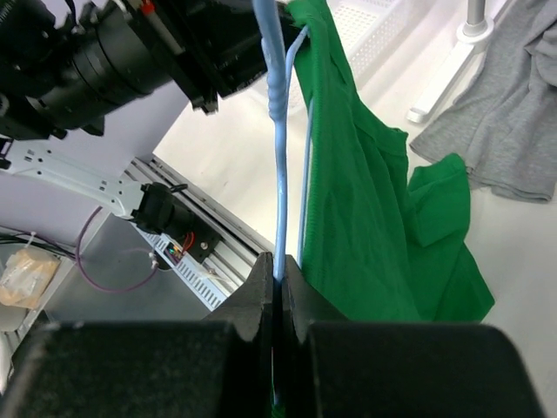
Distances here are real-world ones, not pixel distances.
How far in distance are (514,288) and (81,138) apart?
35.03 inches

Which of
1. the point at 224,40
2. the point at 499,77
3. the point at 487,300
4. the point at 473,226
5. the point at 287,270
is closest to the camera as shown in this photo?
the point at 287,270

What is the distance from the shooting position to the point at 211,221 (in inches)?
27.63

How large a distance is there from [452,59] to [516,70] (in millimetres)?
97

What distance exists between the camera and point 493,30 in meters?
0.547

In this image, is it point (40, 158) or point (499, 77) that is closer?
point (40, 158)

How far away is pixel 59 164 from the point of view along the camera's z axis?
51.2 cm

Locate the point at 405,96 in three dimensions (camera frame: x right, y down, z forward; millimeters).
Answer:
(219, -207, 603)

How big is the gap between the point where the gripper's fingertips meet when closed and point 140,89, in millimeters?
176

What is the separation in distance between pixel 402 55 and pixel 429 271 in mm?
411

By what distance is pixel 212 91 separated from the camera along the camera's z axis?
0.254 meters

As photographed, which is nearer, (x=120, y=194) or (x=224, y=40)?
(x=224, y=40)

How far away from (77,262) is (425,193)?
822mm

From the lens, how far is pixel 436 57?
0.601 metres

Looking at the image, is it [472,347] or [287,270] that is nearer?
[472,347]

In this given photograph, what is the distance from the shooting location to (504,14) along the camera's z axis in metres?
0.572

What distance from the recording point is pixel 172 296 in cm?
68.3

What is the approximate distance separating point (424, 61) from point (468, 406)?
2.271ft

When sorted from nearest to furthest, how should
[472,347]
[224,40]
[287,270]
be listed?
1. [472,347]
2. [287,270]
3. [224,40]

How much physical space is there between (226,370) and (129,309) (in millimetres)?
784

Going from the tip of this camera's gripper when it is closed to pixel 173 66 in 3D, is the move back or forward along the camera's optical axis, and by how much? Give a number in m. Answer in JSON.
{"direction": "forward", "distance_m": 0.073}

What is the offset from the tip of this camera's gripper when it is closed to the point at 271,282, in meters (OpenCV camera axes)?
(-0.002, 0.002, -0.044)

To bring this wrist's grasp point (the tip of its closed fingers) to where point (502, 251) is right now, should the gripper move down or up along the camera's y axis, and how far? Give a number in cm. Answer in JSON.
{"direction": "down", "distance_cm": 3.2}

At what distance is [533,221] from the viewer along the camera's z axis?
1.472ft

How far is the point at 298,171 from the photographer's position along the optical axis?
64.7 cm

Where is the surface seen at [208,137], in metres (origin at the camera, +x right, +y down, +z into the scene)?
(-0.173, -0.178, 0.801)

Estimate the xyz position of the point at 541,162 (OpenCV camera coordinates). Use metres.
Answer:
(0.360, -0.070, 0.467)
